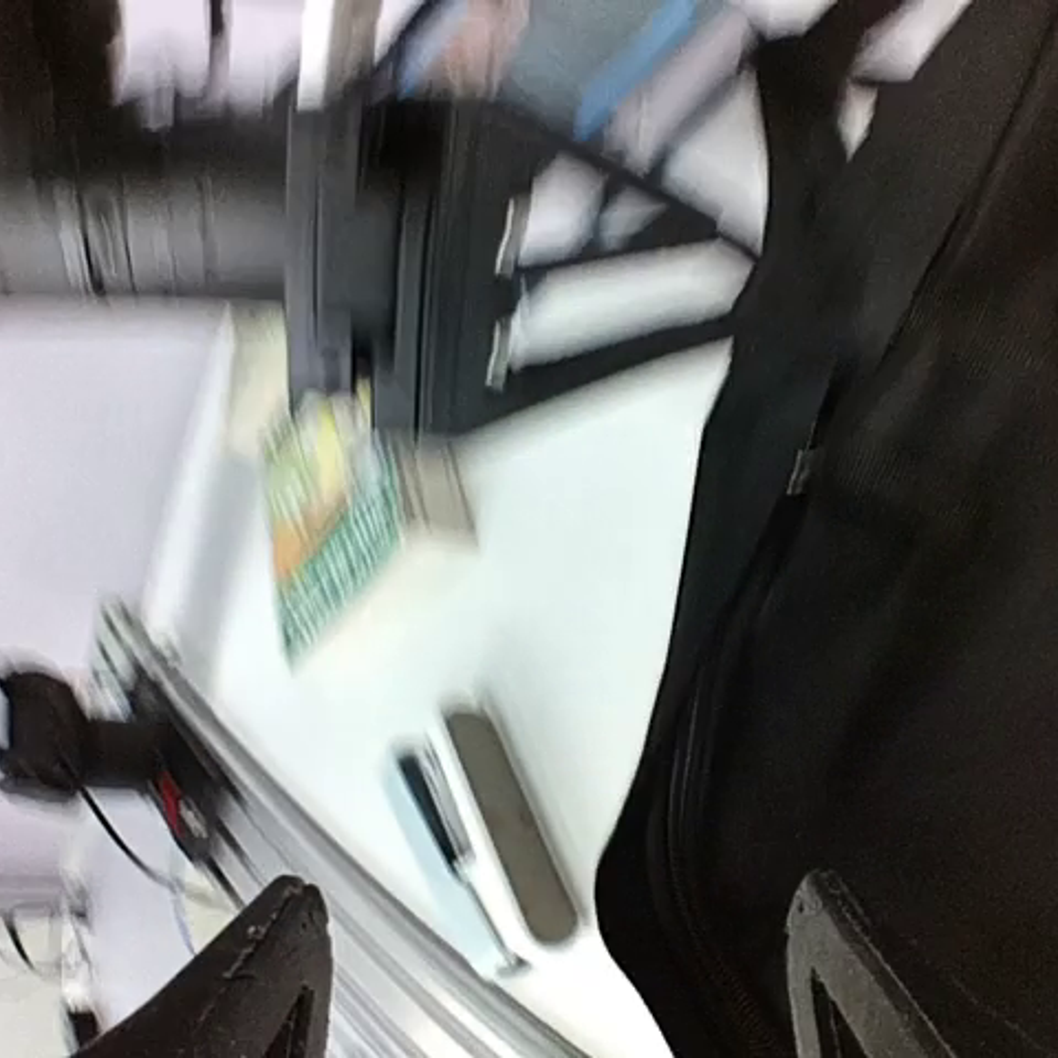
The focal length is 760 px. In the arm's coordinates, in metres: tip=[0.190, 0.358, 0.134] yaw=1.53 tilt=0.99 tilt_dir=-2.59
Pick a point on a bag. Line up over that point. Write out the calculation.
Bag: at (970, 706)
Spot straight below the gripper: (863, 826)
Offset right in the image ≈ 0.030 m
Offset up in the image ≈ 0.028 m
Image right, in the arm's axes = (cos(yaw), sin(yaw)) = (cos(1.53), sin(1.53)) = (0.041, 0.999)
Image up, in the arm's axes = (-sin(yaw), cos(yaw)) = (-0.999, 0.041)
Move = offset right * image right + offset up * image up = 0.030 * (0.041, 0.999) + 0.028 * (-0.999, 0.041) = (-0.027, 0.031) m
Goal = tip + move = (0.190, 0.358) + (-0.027, 0.031) = (0.163, 0.389) m
Length of the move = sqrt((-0.027)^2 + 0.031^2) = 0.041 m
Lined up before the move (within 0.02 m)? 0.041 >= 0.02, so no
